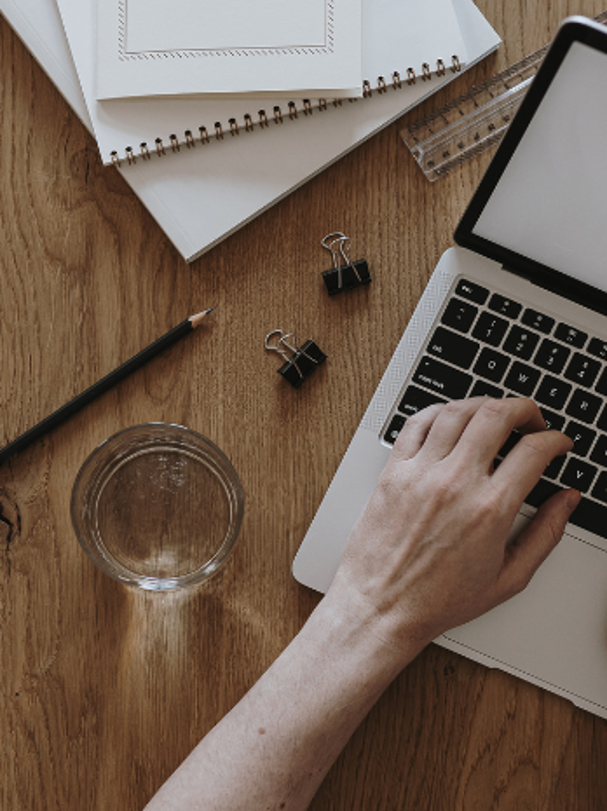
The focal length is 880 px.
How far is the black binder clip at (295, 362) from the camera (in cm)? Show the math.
Opposite edges: (268, 333), (311, 374)
True span: about 5.1 cm
Apparent span = sqrt((311 - 268)^2 + (374 - 333)^2) = 59 px
Distance = focal length * true span / apparent span = 880 * 5.1 / 59 = 76.1 cm
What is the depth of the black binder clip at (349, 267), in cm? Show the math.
Opposite edges: (336, 231), (336, 294)
True span: about 5.4 cm
Apparent span = 294 - 231 = 63 px
Distance = focal length * true span / apparent span = 880 * 5.4 / 63 = 75.4 cm
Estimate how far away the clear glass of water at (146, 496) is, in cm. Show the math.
Opposite edges: (70, 506), (244, 506)
True span: about 15.0 cm
Apparent span = 244 - 70 = 174 px
Distance = focal length * true span / apparent span = 880 * 15.0 / 174 = 75.9 cm
